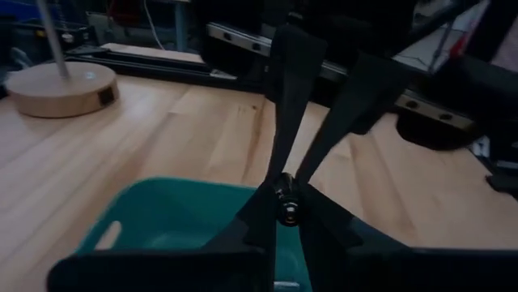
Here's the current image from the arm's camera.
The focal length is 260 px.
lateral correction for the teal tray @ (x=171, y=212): left
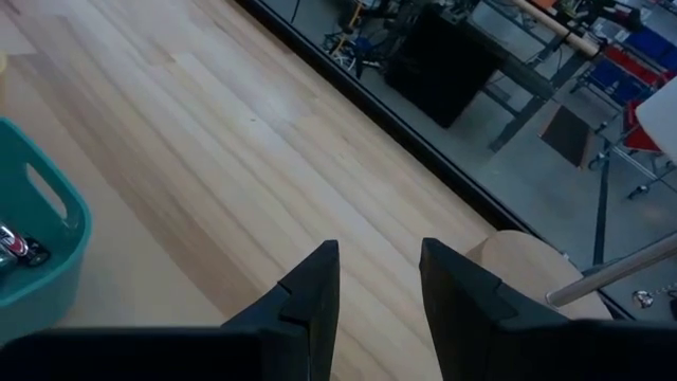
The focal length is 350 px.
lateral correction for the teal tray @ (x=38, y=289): left
